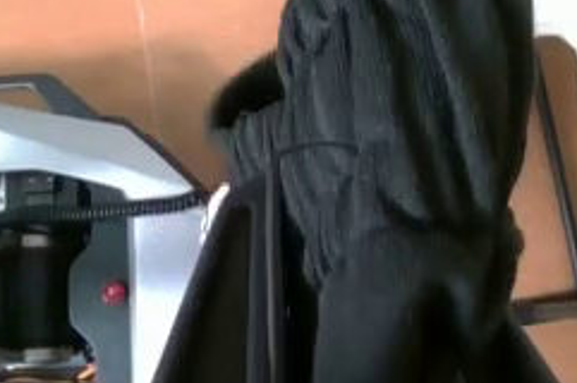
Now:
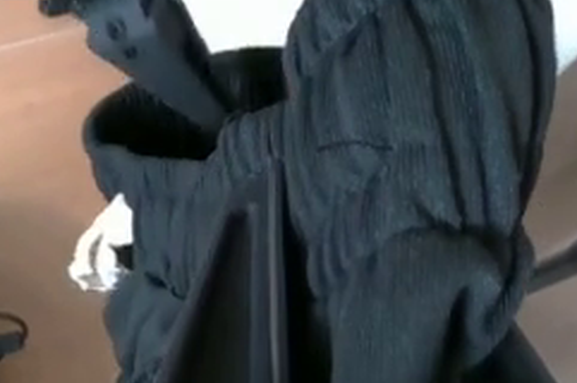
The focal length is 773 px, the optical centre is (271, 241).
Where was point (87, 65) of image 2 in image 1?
out of view
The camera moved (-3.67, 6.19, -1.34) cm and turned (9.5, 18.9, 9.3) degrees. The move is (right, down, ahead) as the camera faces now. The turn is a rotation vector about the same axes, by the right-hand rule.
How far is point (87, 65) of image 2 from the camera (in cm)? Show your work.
In image 1: out of view, so can't triangulate
Estimated depth ≈ 134.2 cm
